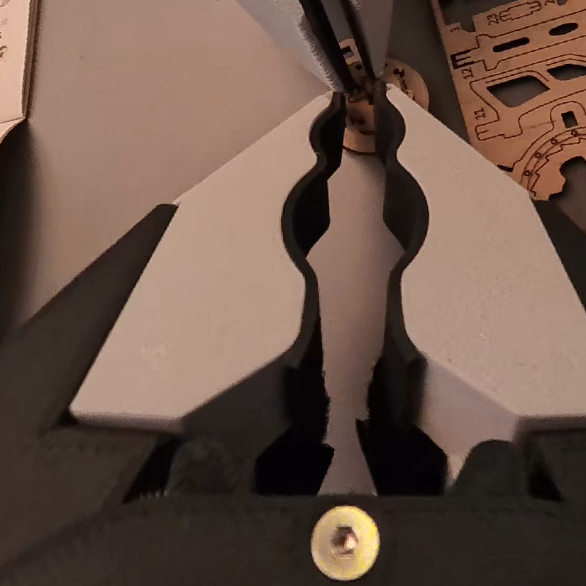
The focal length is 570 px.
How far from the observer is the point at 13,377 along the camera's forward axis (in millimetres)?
78

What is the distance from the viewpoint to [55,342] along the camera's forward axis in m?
0.08

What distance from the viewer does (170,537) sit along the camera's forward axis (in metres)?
0.06

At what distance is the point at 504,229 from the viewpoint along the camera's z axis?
0.284 ft

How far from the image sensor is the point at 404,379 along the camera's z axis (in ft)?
0.26

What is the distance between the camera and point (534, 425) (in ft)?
0.22

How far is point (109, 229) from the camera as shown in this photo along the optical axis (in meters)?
0.20

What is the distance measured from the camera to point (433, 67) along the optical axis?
0.523 ft
